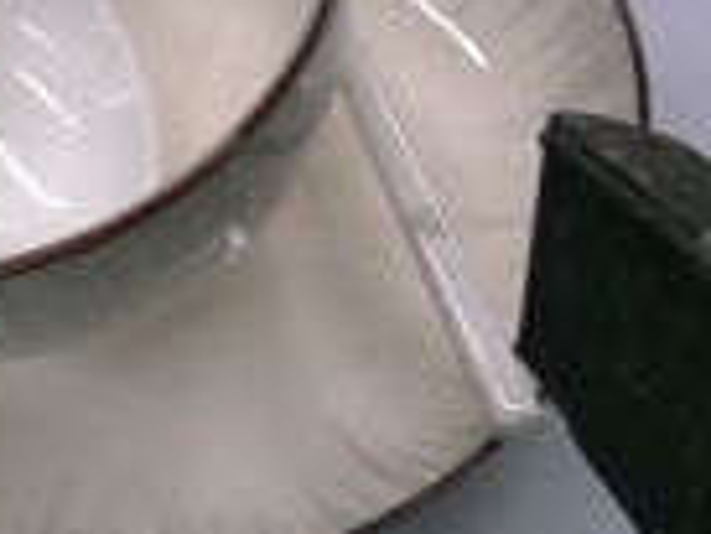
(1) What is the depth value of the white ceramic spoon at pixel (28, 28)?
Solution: Around 0.189 metres.
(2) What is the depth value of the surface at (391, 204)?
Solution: Around 0.201 metres.
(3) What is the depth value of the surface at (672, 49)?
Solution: Around 0.240 metres.
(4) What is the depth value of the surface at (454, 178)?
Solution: Around 0.214 metres.
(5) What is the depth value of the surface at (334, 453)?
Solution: Around 0.185 metres.
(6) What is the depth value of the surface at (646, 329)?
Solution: Around 0.094 metres.
